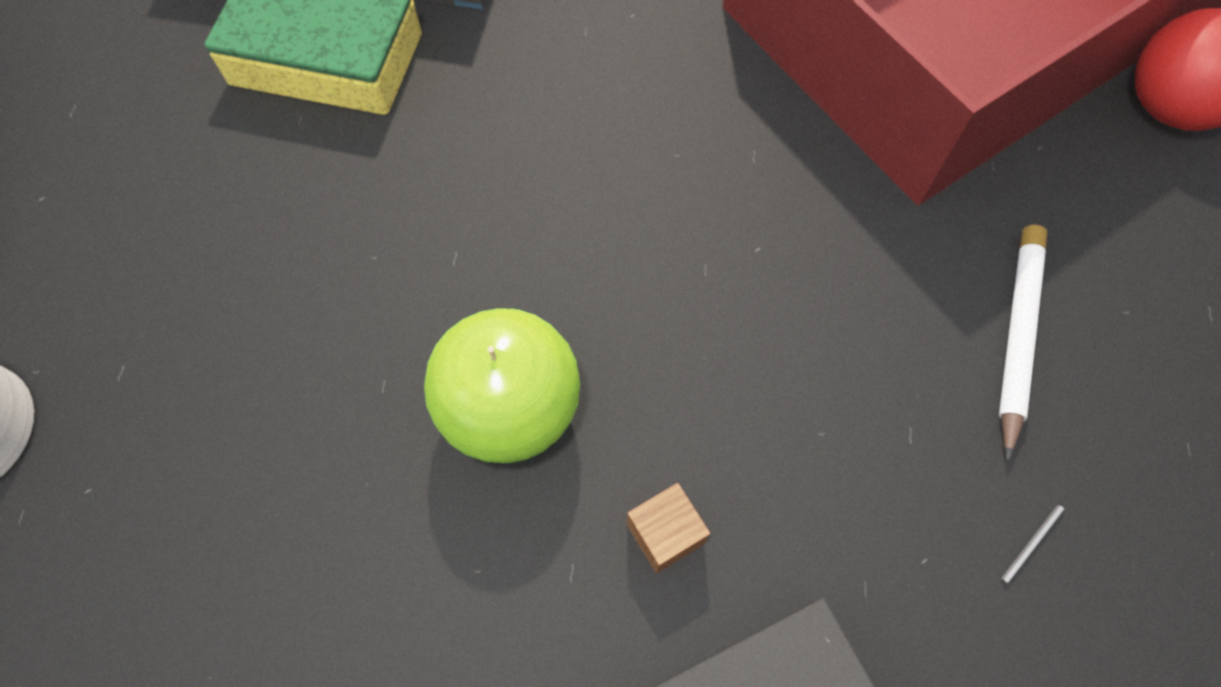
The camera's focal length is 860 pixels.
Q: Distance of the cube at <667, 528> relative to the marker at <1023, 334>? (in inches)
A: 8.1
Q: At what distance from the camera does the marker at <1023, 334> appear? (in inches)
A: 16.7
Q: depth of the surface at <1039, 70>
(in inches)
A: 15.9
